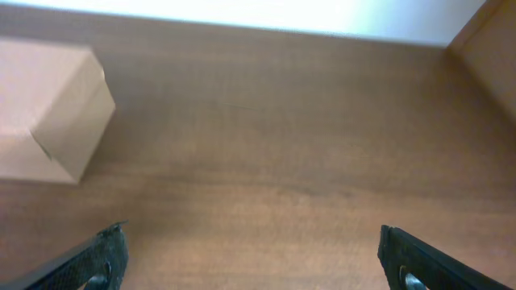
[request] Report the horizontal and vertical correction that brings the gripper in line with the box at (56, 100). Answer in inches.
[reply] left: 7.9, then up: 0.1
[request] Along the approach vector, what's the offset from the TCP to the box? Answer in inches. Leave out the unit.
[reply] 7.1
